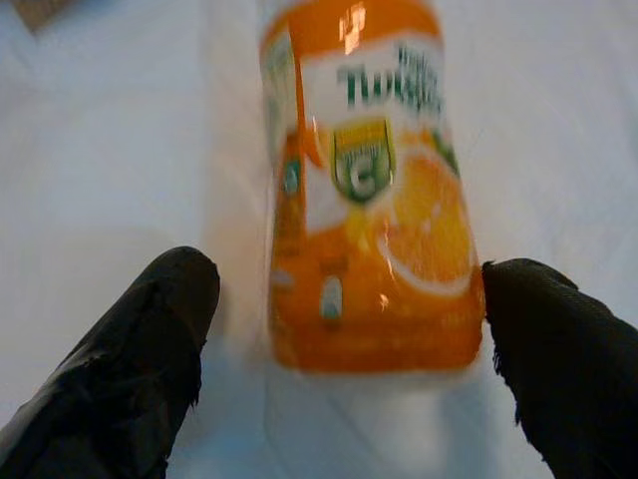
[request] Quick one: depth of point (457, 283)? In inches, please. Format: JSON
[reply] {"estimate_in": 3.4}
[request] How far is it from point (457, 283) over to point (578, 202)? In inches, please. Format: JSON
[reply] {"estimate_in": 4.1}
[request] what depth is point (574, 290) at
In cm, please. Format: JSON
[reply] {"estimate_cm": 7.8}
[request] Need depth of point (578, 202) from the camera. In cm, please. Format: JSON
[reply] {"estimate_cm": 15.9}
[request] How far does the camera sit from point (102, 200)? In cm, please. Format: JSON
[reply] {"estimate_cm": 13.0}
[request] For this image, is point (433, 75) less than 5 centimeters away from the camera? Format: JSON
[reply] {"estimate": false}
